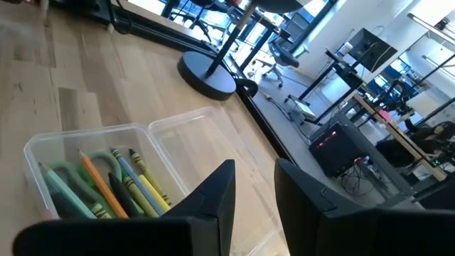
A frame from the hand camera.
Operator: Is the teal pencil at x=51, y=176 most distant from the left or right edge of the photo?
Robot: Right
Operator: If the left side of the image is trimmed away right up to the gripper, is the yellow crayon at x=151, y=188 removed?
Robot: Yes
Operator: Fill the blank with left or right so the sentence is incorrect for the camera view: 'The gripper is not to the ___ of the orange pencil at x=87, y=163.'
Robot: Right
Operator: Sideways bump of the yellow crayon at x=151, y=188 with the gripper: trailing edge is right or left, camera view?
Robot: Right
